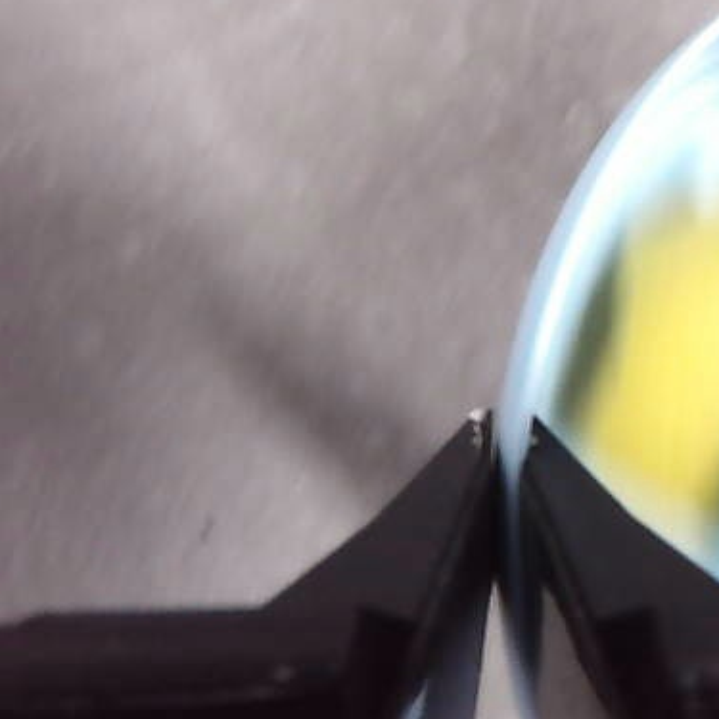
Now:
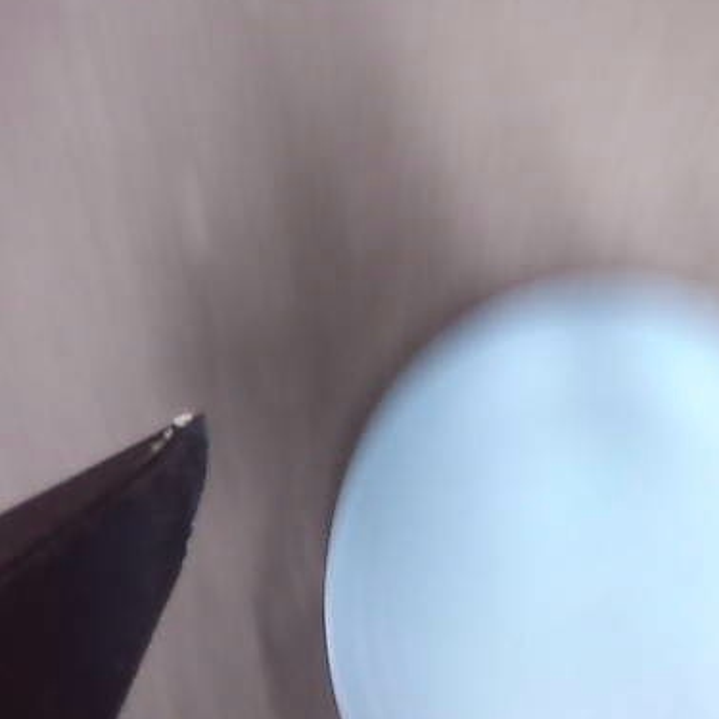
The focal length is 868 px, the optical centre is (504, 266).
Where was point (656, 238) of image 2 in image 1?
[199, 144]
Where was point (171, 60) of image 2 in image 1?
out of view
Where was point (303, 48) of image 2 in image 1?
out of view
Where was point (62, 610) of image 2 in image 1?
on the gripper
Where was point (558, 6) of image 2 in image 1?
out of view
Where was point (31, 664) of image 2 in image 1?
on the gripper
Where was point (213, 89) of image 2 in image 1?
out of view
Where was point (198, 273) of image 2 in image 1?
out of view
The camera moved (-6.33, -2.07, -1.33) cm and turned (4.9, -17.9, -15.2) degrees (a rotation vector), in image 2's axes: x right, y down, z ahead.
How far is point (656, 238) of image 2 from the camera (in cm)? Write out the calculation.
In image 1: (199, 144)
Lens distortion: small
Without the rotation = (199, 144) rotated by (-4.9, 17.9, 15.2) degrees = (510, 187)
Parallax in x = 510 - 656 = -146 px
Pixels from centre = 510 - 504 = 6 px
Depth = (focal length · move right - pixels from centre · move ahead) / parallax = (868 · (-6.33) - 6 · (-1.33)) / (-146) = (-5494.44 - (-7.98)) / (-146) = -5486.46 / (-146) = 37.6 cm
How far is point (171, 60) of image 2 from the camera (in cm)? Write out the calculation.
In image 1: out of view, so can't triangulate
Estimated depth ≈ 39.8 cm
